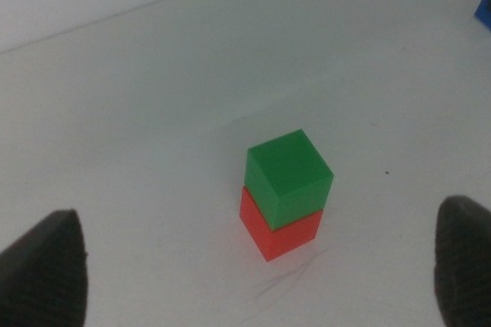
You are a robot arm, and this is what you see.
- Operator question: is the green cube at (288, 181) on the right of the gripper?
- yes
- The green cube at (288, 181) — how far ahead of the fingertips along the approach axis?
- approximately 28.4 cm
